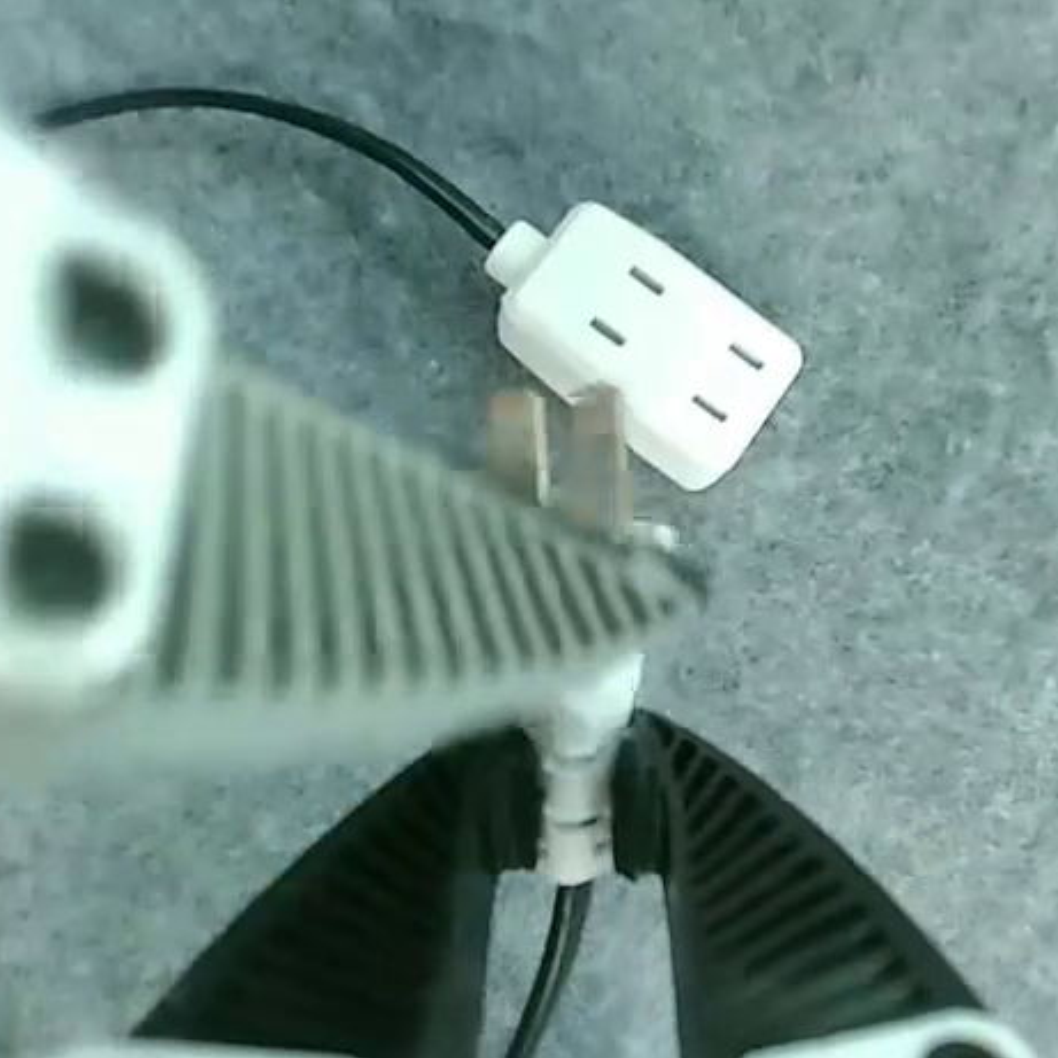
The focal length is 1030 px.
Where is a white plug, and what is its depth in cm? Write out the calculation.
Pixel: (604, 304)
Endpoints: (504, 237), (759, 430)
Apparent size = √((759 - 504)² + (430 - 237)²) = 320 px
Physical size ≈ 5.7 cm
Depth = focal length · physical size / apparent size = 1030 · 5.7 / 320 = 18.3 cm
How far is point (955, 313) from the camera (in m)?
0.202
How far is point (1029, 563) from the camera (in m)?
0.204
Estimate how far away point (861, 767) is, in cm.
20.4
